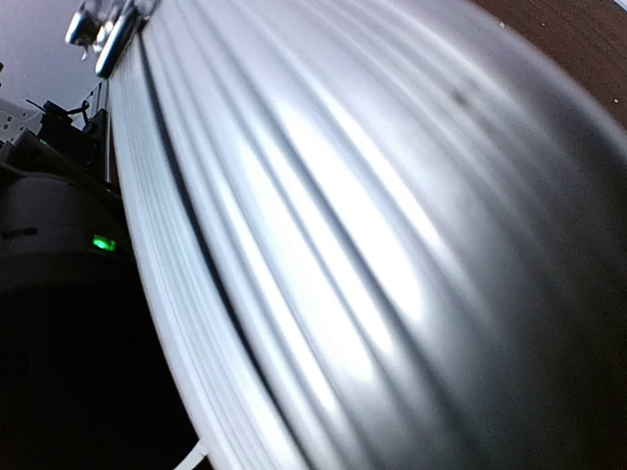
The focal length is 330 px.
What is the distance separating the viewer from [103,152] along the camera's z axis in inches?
17.65

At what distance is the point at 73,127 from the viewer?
1.342 ft

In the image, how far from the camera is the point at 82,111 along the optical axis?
0.543m
